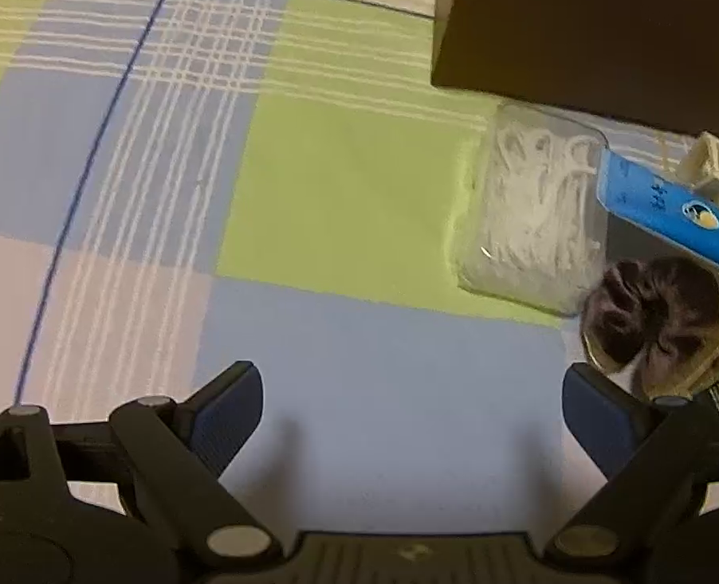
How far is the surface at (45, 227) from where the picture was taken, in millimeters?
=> Close to 237 mm.
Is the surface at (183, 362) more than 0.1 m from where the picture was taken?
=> yes
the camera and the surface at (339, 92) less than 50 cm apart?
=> yes
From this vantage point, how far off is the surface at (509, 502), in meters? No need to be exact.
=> That's 0.22 m.
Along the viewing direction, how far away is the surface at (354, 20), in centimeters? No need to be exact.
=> Depth: 29 cm.
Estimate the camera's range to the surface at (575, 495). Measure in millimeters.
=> Around 219 mm.
